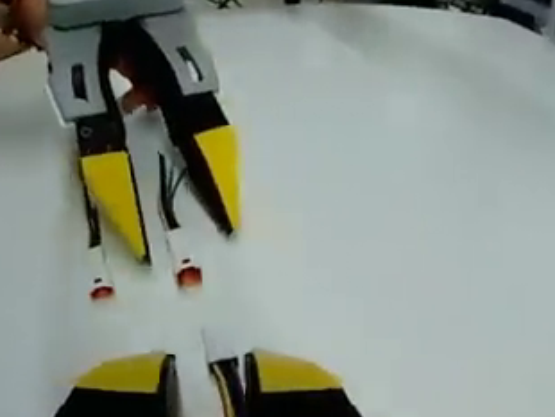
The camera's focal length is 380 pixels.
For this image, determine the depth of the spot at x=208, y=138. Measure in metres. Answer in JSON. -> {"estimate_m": 0.175}
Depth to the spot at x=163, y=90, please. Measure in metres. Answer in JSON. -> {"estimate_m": 0.191}
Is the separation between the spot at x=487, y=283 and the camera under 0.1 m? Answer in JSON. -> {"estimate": false}
